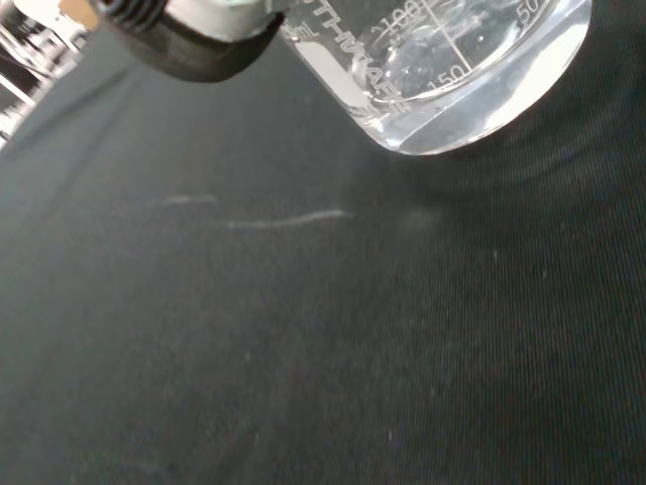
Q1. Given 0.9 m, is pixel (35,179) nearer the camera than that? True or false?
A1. True.

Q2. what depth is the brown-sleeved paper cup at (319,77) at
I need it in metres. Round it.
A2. No brown-sleeved paper cup visible.

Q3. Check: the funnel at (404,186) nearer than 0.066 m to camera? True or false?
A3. Can't see any funnel.

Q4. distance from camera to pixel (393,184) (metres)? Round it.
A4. ~0.18 m.

